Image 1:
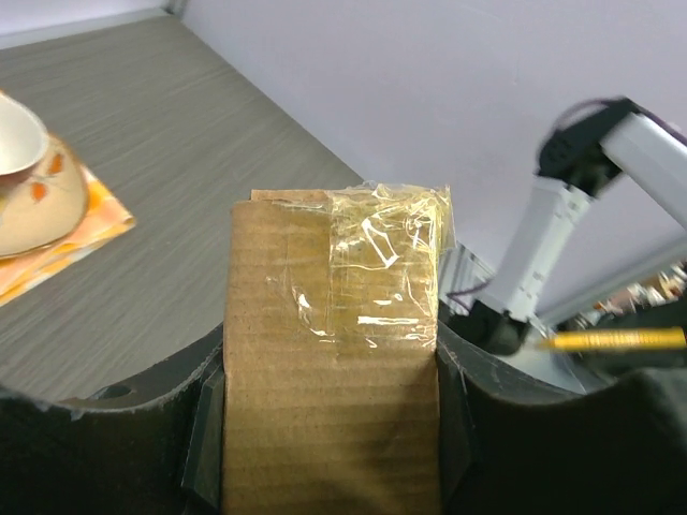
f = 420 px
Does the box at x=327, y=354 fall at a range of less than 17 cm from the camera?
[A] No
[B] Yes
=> B
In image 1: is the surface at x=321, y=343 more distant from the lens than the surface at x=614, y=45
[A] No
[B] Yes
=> A
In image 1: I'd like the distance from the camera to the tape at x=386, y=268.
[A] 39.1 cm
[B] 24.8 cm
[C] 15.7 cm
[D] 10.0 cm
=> D
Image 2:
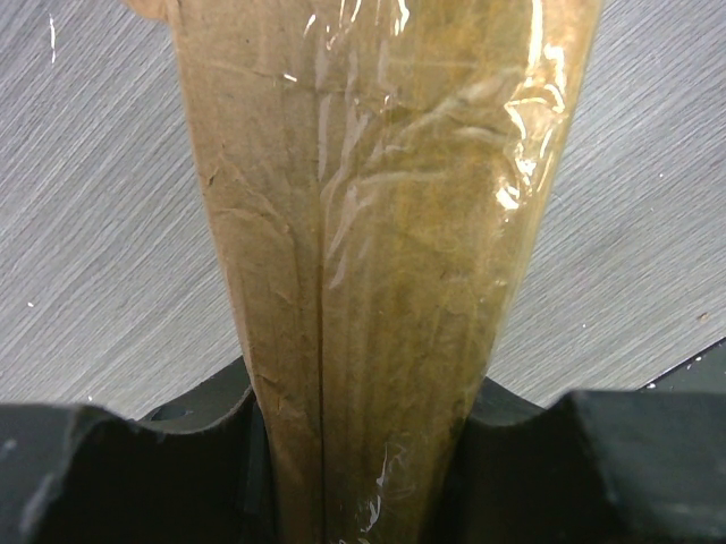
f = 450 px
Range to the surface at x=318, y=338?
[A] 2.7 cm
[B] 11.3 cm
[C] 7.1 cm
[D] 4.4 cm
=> C
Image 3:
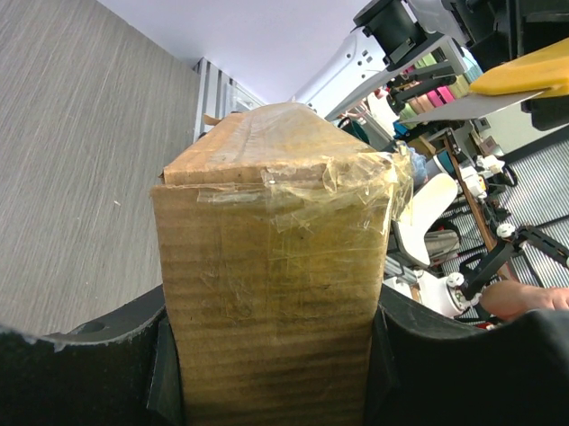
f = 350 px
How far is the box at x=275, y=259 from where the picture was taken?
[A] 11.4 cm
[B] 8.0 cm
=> B
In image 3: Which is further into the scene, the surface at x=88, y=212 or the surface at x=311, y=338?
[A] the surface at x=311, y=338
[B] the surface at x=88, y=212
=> B
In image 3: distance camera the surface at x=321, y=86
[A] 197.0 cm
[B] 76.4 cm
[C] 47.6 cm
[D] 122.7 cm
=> C
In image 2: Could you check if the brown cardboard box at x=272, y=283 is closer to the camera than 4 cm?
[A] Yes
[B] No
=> B
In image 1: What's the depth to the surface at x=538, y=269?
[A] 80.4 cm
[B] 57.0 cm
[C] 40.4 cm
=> B
